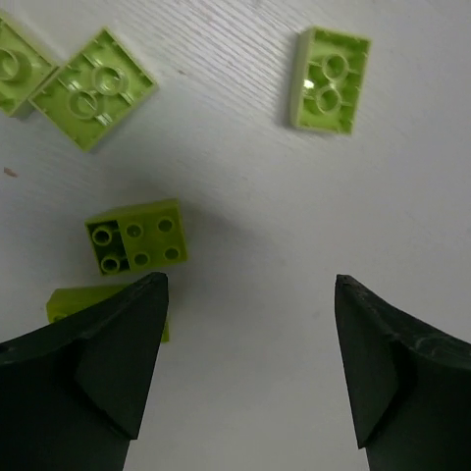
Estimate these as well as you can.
Operator: In the picture, do the jaws of the gripper sit to the left or to the right of the lime green lego at (x=331, y=64)?
Robot: Left.
Operator: With a reach of 20 cm from the fingertips, would the gripper be able to touch the lime green brick at (x=67, y=301) without moving the arm? True or false?
Robot: True.
Operator: Relative to the photo, should the lime green lego at (x=331, y=64) be pushed down or up so it arrives at the lime green brick at (x=67, y=301)?
Robot: Down.
